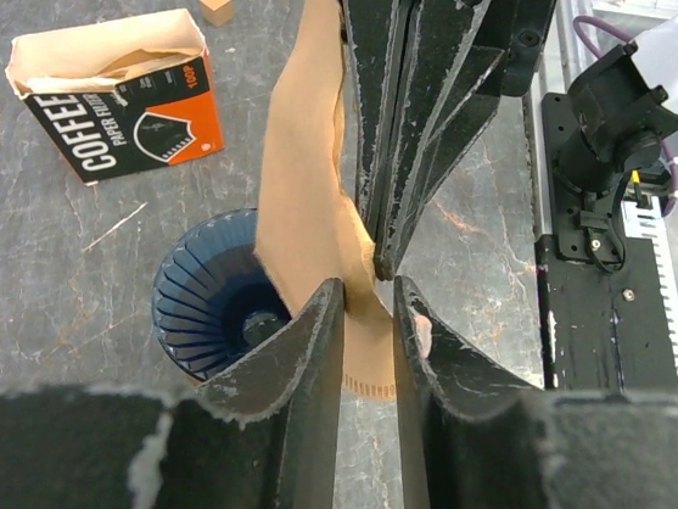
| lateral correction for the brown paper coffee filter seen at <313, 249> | left |
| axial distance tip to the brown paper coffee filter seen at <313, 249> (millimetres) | 13 |
